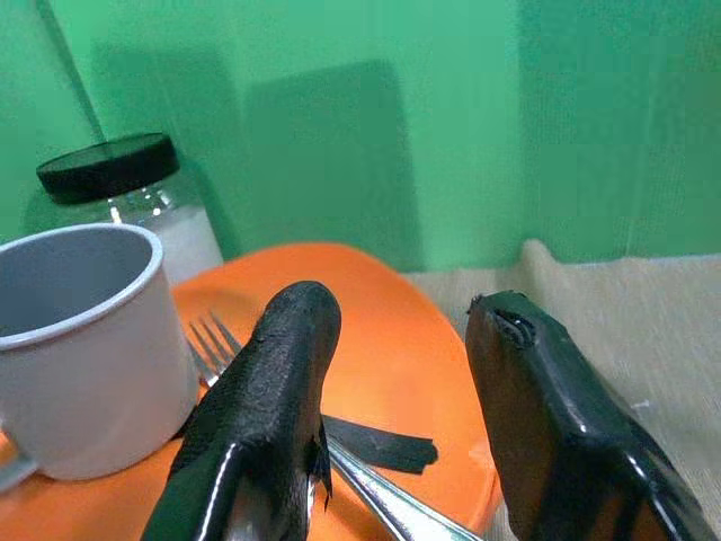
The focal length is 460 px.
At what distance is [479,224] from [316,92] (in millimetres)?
161

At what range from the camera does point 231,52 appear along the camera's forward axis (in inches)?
13.22

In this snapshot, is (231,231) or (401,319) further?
(231,231)

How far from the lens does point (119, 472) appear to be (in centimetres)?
18.6

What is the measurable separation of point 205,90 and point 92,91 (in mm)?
103

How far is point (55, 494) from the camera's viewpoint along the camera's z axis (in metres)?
0.18

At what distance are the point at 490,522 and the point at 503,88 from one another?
0.885 feet

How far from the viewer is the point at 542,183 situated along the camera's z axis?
0.34 metres

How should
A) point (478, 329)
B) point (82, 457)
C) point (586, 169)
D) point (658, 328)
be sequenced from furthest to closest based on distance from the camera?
point (586, 169), point (658, 328), point (82, 457), point (478, 329)

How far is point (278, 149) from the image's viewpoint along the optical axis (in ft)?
1.20

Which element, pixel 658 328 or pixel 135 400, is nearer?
pixel 135 400

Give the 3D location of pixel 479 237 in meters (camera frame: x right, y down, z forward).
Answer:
(0.093, -0.027, 0.369)

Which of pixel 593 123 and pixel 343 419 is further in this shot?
pixel 593 123

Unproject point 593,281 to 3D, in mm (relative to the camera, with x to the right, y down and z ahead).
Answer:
(168, 8, 335)

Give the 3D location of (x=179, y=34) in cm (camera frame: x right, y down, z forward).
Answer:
(-13.7, -17.5, 33.7)

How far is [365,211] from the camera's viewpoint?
377mm

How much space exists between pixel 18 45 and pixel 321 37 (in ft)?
0.75

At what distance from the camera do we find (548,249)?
36.3 cm

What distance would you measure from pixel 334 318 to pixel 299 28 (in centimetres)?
28.5

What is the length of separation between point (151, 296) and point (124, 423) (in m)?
0.05

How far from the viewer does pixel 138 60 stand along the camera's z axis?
0.35 metres

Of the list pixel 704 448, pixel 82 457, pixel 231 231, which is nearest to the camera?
pixel 82 457

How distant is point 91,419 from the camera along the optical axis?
0.536ft
